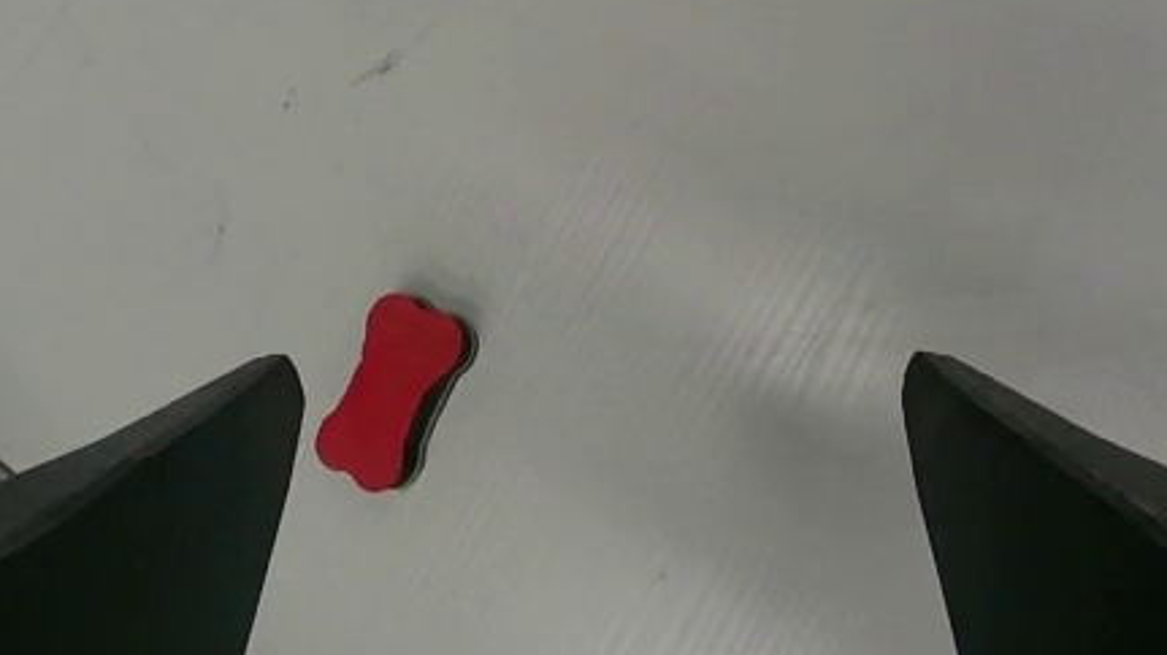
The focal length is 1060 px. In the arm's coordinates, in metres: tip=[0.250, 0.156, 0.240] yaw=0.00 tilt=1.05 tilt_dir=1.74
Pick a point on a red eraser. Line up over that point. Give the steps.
Red eraser: pixel (421, 350)
Spot straight below the gripper: (787, 398)
Error right in the picture ≈ -0.133 m
Error up in the picture ≈ 0.018 m
Picture right, in the arm's axes = (cos(yaw), sin(yaw)) = (cos(0.00), sin(0.00)) = (1.000, 0.000)
Picture up, in the arm's axes = (-sin(yaw), cos(yaw)) = (0.000, 1.000)
Move = error right · picture right + error up · picture up = -0.133 · (1.000, 0.000) + 0.018 · (0.000, 1.000) = (-0.133, 0.018) m
Target = tip + move = (0.250, 0.156) + (-0.133, 0.018) = (0.117, 0.174) m
Distance to move = √((-0.133)² + 0.018²) = 0.134 m
Lined up to begin with (within 0.02 m)? 0.134 ≥ 0.02, so no
